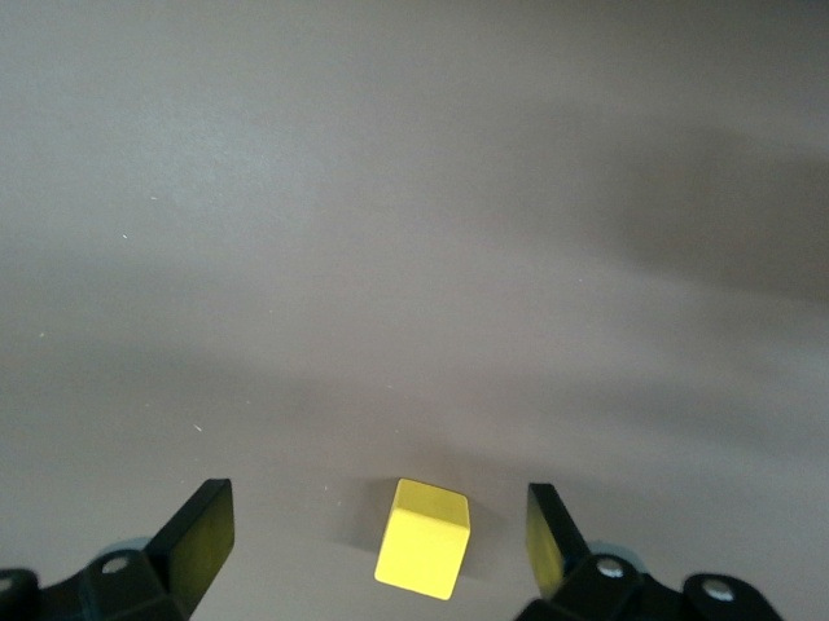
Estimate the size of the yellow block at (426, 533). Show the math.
Real size ~ 6.4 cm
Opposite edges: (412, 589), (439, 488)
Apparent size = sqrt((439 - 412)**2 + (589 - 488)**2) = 105 px
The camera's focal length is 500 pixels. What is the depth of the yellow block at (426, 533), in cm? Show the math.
Distance from the camera = focal length * real size / apparent size = 500 * 6.4 / 105 = 30.5 cm
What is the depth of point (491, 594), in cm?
36.0
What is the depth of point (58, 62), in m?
0.338
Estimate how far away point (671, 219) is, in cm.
32.6
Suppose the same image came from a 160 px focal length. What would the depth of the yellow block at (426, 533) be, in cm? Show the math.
Distance from the camera = focal length * real size / apparent size = 160 * 6.4 / 105 = 9.8 cm
